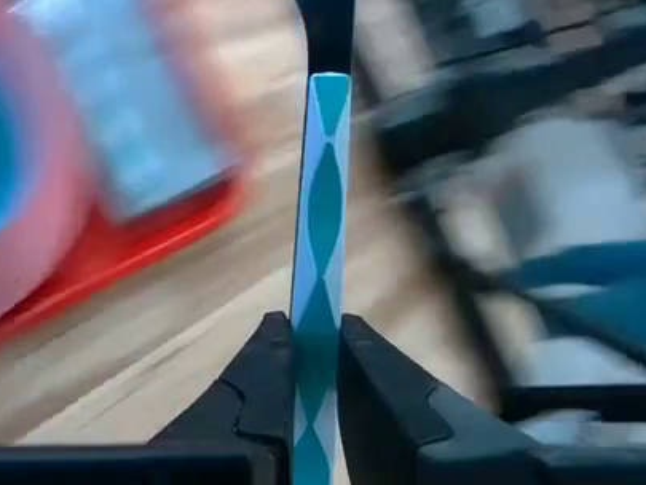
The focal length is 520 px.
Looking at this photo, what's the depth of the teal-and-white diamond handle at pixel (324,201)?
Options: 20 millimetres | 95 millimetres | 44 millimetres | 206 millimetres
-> 95 millimetres
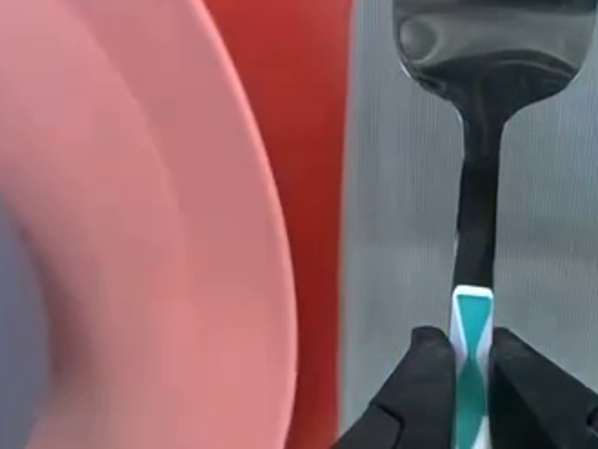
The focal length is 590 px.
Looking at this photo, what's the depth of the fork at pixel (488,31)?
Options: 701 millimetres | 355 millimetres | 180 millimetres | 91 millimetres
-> 91 millimetres
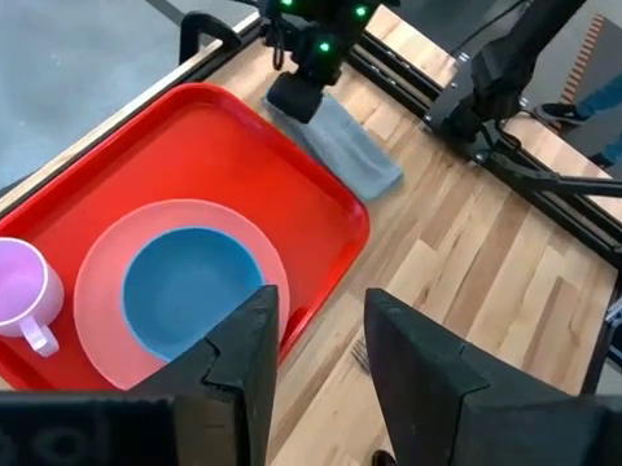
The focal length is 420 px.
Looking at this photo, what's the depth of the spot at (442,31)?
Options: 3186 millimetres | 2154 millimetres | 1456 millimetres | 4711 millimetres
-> 2154 millimetres
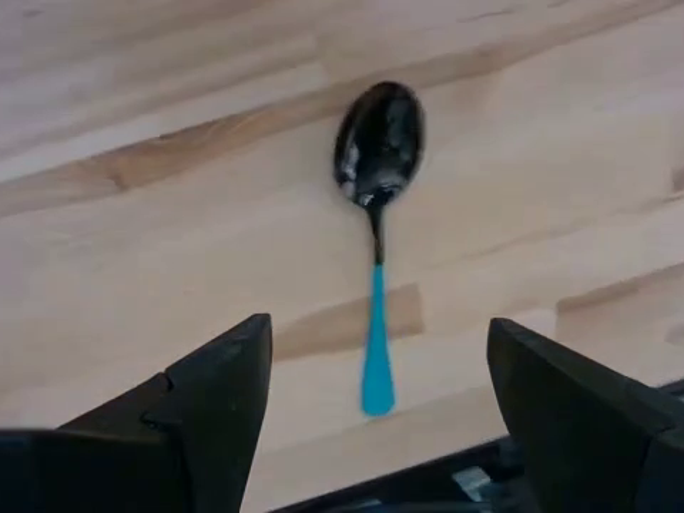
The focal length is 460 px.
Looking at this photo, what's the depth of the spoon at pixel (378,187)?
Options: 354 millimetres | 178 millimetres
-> 178 millimetres
